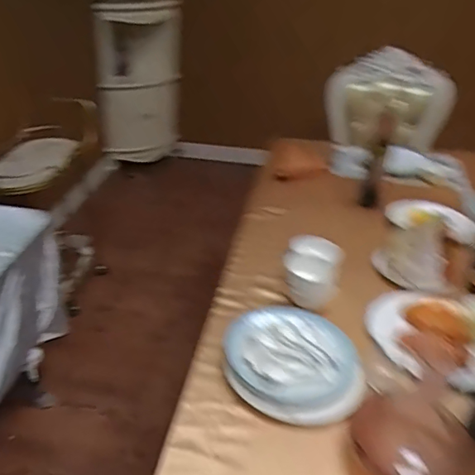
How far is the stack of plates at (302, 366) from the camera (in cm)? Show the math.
Edges: (223, 371), (364, 372)
Real span ≈ 29.4 cm
Span in pixels = √((364 - 223)² + (372 - 371)²) = 141 px
Focal length ≈ 490 px
Distance from the camera = focal length × real span / span in pixels = 490 × 29.4 / 141 = 102.2 cm
